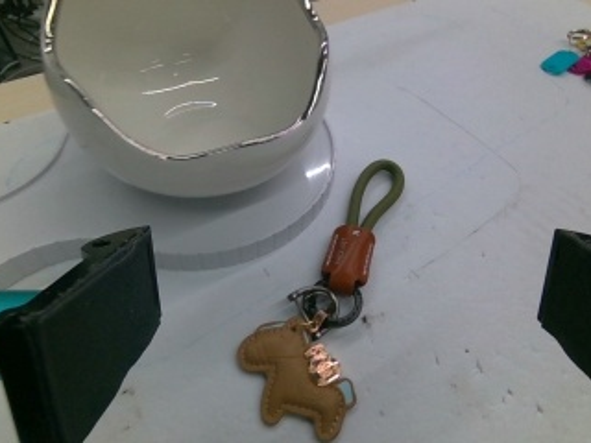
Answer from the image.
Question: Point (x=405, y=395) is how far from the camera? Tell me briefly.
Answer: In camera coordinates, point (x=405, y=395) has a depth of 7.1 in.

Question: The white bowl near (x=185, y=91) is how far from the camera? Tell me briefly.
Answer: In camera coordinates, the white bowl near (x=185, y=91) has a depth of 9.5 in.

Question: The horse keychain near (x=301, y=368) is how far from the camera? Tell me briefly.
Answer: In camera coordinates, the horse keychain near (x=301, y=368) has a depth of 7.1 in.

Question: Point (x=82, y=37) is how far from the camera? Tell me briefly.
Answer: In camera coordinates, point (x=82, y=37) has a depth of 7.4 in.

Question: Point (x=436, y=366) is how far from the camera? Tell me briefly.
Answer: In camera coordinates, point (x=436, y=366) has a depth of 7.4 in.

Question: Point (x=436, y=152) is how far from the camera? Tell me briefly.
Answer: In camera coordinates, point (x=436, y=152) has a depth of 11.0 in.

